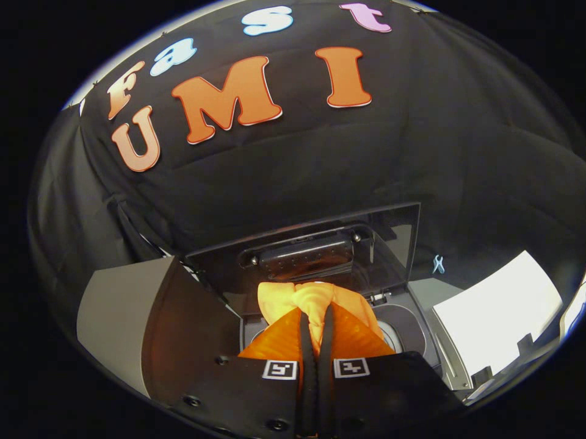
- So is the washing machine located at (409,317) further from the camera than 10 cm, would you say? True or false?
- true
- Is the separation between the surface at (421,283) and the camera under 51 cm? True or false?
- false
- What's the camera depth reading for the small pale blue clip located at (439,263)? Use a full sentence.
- Looking through the camera, the small pale blue clip located at (439,263) is about 95.5 cm away.
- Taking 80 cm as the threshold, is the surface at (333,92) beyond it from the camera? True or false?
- false
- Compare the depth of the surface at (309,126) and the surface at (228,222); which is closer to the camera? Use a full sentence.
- Between the surface at (309,126) and the surface at (228,222), the lens is nearest to the surface at (309,126).
